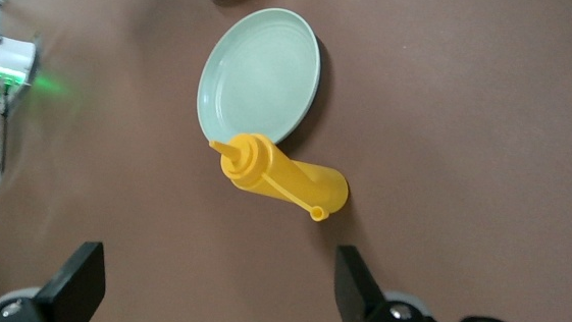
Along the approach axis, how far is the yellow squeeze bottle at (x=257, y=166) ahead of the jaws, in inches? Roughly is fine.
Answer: 6 inches
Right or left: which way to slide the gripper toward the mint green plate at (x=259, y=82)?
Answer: Right
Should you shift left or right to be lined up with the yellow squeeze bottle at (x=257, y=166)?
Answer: Right
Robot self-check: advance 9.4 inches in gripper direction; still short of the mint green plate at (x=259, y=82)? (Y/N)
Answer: Y
